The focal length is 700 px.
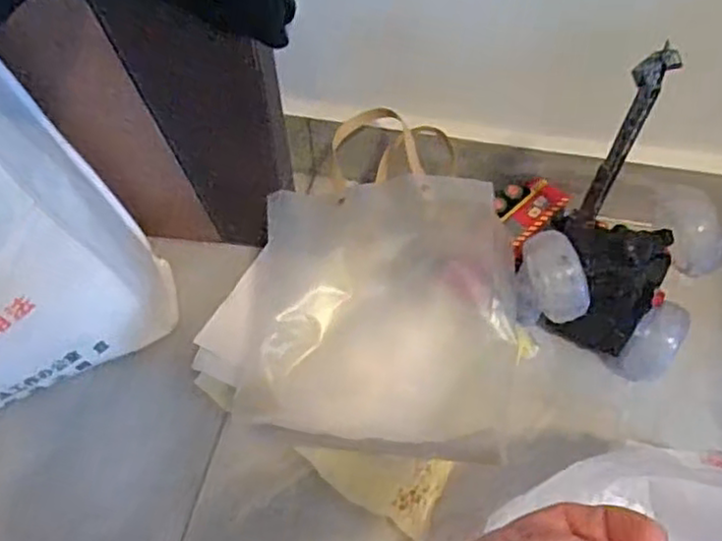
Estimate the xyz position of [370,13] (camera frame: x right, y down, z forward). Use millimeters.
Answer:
(9, -256, 693)

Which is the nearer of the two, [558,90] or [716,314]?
[716,314]

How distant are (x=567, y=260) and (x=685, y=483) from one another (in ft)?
0.629

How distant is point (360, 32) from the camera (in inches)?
27.47

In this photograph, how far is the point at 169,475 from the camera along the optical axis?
2.026ft

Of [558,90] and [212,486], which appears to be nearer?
[212,486]

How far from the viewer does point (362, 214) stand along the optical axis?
2.021 ft

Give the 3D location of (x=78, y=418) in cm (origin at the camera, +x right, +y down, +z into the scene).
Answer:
(-26.4, 13.8, 65.1)

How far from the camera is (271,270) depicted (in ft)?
2.057

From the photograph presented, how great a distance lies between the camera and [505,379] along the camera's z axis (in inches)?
21.28

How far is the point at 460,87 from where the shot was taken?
0.754m

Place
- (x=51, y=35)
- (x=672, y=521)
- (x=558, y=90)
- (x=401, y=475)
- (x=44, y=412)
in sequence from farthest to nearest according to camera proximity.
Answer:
(x=558, y=90), (x=44, y=412), (x=401, y=475), (x=51, y=35), (x=672, y=521)

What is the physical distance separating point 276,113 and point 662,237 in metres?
0.347

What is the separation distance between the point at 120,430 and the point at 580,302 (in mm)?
425

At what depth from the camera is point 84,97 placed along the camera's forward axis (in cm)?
58.7

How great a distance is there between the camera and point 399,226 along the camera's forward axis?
0.598m

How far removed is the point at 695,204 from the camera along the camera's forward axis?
55.2 centimetres

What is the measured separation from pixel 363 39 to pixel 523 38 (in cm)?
17.7

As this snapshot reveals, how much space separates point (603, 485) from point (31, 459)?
49.2 cm

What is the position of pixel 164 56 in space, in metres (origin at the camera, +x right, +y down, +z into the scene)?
(-0.161, -0.175, 0.570)

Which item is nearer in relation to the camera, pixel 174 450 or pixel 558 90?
pixel 174 450

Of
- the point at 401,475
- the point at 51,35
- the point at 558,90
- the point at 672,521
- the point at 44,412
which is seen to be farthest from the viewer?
the point at 558,90

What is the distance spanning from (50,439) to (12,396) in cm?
5.4
